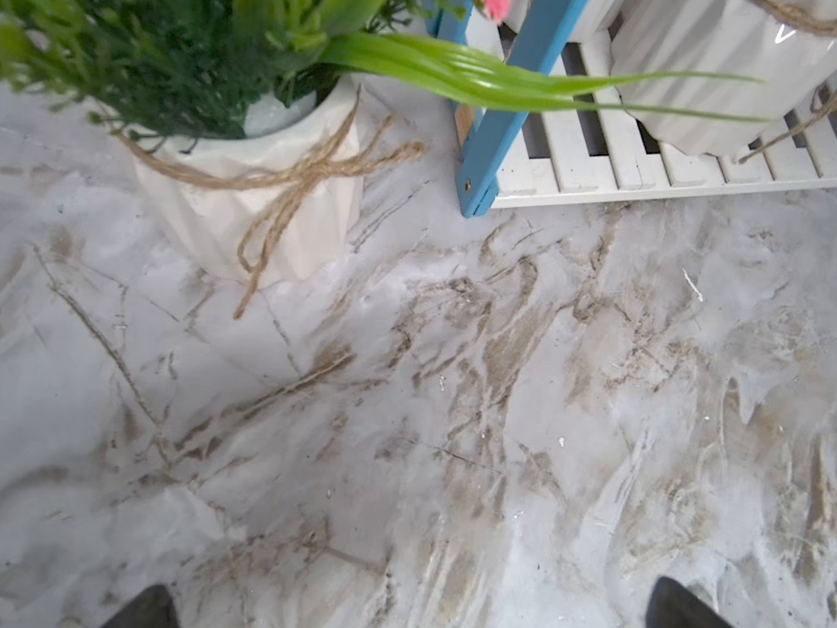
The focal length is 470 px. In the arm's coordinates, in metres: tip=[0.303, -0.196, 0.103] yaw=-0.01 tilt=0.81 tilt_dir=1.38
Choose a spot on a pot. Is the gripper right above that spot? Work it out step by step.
Pot: at (258, 197)
Spot straight below the gripper: (370, 561)
Error right in the image ≈ -0.044 m
Error up in the image ≈ 0.105 m
Image right, in the arm's axes = (cos(yaw), sin(yaw)) = (cos(-0.01), sin(-0.01)) = (1.000, -0.010)
Image up, in the arm's axes = (-sin(yaw), cos(yaw)) = (0.010, 1.000)
Move = error right * image right + error up * image up = -0.044 * (1.000, -0.010) + 0.105 * (0.010, 1.000) = (-0.043, 0.105) m
New position = tip + move = (0.303, -0.196) + (-0.043, 0.105) = (0.260, -0.091) m
Distance to move = sqrt((-0.043)^2 + 0.105^2) = 0.113 m
Lined up (within 0.02 m)? 0.113 >= 0.02, so no
